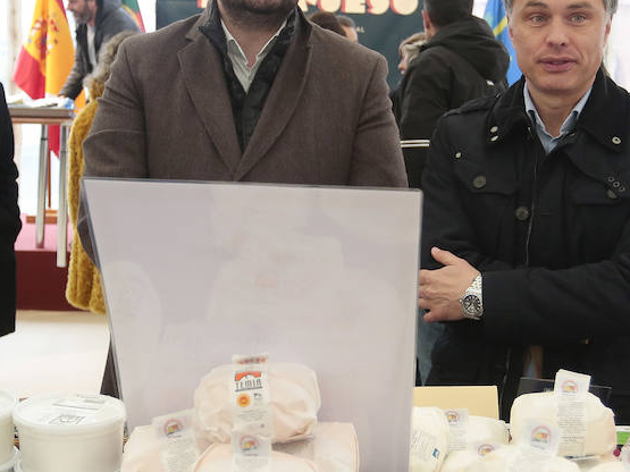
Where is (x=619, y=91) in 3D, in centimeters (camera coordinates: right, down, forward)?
(65, -31, 205)

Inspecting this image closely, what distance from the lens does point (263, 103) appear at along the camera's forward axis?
2332mm

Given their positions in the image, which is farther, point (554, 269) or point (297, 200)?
point (554, 269)

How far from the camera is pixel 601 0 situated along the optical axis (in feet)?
6.45

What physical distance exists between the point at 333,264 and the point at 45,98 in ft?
21.5

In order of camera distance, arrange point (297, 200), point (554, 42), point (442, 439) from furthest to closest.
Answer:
point (554, 42), point (442, 439), point (297, 200)

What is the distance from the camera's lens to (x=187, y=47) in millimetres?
2351

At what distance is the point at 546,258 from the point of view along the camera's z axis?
2037 mm

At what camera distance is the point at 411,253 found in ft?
3.96

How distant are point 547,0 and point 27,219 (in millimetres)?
7042

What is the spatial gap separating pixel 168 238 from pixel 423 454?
497mm

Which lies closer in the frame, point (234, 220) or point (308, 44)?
point (234, 220)

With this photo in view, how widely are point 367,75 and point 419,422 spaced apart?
1.14 m

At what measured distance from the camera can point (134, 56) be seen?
7.83 feet

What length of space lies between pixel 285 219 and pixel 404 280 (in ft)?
0.55

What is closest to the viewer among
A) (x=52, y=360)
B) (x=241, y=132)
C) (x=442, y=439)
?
(x=442, y=439)

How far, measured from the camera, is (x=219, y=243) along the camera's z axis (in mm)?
1245

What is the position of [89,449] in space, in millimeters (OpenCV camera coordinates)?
(-319, 305, 1390)

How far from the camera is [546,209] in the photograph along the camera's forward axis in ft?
6.67

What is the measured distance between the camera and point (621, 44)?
27.3 feet

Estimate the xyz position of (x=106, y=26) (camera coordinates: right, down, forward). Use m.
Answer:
(-1.35, -1.35, 6.75)

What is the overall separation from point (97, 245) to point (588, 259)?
3.78 feet

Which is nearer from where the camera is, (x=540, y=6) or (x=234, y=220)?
(x=234, y=220)
